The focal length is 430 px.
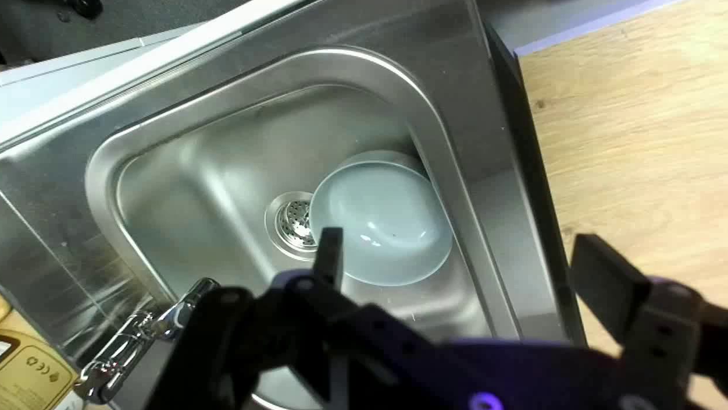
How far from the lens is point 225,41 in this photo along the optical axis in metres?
0.347

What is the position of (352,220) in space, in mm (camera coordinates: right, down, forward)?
(-15, 21, 586)

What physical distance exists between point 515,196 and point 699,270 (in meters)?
0.183

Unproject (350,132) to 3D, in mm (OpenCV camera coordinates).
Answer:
(-17, -92, 544)

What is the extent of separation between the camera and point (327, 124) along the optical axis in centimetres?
54.0

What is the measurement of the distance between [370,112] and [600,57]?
27.1 cm

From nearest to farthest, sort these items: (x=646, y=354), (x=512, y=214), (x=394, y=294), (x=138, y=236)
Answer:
(x=646, y=354)
(x=512, y=214)
(x=138, y=236)
(x=394, y=294)

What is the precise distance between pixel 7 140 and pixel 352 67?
1.190ft

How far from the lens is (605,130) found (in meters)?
0.338

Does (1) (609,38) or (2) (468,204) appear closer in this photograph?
(1) (609,38)

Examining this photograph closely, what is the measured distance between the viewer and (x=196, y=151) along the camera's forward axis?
1.834 ft

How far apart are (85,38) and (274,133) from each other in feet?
4.534

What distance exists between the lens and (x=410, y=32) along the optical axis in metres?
0.322

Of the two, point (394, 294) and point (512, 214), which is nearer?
point (512, 214)

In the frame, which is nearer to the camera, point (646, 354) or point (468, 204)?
point (646, 354)

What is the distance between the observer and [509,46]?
1.173 feet

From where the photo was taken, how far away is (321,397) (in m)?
0.106

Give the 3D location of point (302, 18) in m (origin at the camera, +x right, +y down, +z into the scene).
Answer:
(-0.047, -0.144, 0.332)

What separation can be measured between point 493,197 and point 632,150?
0.375 feet

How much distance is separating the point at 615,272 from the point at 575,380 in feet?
0.196

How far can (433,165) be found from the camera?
371 millimetres

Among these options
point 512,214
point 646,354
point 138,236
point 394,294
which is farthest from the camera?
point 394,294

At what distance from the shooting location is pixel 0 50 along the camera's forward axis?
5.196ft
